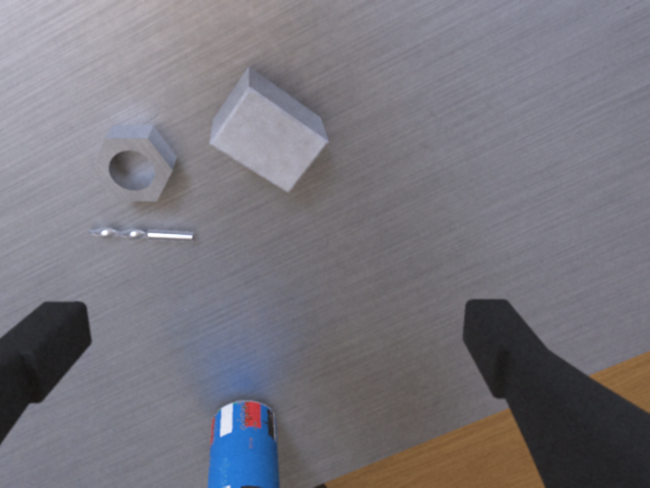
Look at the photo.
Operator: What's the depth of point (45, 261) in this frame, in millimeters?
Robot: Roughly 346 mm
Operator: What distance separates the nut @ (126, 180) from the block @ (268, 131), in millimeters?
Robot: Roughly 97 mm
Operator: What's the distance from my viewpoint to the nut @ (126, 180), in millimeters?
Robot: Roughly 312 mm
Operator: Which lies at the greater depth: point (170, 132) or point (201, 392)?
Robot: Point (201, 392)
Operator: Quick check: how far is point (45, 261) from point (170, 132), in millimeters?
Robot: Roughly 124 mm
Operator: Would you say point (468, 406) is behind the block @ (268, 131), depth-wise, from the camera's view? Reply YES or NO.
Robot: YES
